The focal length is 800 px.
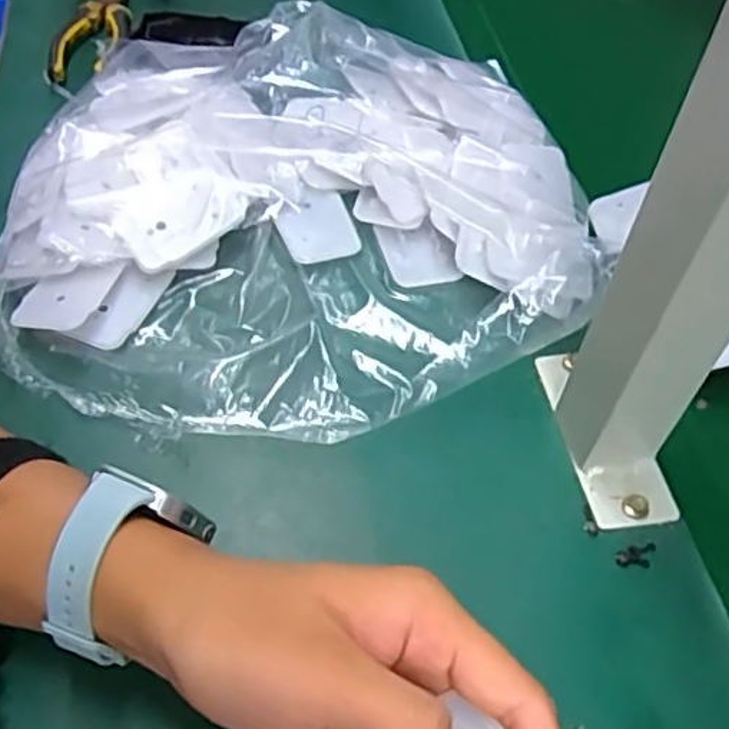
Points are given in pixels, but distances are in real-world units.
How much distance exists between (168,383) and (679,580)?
256 millimetres

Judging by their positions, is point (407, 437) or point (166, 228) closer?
point (407, 437)

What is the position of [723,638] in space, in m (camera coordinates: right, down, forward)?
(0.151, 0.115, 0.345)

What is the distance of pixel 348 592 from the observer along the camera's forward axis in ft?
0.800

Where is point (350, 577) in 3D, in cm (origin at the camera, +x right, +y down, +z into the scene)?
(-0.5, 6.6, 25.0)

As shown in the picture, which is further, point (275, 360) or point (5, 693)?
point (275, 360)

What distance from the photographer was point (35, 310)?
0.412 meters

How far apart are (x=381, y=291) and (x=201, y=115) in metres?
0.156

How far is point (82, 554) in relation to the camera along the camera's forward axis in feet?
0.899

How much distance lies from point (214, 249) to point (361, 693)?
0.292m

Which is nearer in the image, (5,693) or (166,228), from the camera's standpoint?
(5,693)

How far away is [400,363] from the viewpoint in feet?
1.388

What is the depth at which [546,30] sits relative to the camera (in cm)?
75.5

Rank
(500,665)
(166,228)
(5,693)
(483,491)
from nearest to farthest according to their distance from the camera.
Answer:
(500,665), (5,693), (483,491), (166,228)

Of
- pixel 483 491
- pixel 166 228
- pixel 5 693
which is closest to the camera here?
pixel 5 693

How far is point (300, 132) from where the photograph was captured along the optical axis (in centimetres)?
47.2

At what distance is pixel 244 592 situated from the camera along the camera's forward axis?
0.250m

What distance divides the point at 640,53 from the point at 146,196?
50.6 cm

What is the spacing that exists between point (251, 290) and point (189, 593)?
22.5cm

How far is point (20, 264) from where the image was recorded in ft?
1.430

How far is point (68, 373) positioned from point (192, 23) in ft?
0.978

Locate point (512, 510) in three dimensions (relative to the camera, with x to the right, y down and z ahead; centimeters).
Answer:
(6.8, 6.7, 37.2)

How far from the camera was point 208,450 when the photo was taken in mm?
389
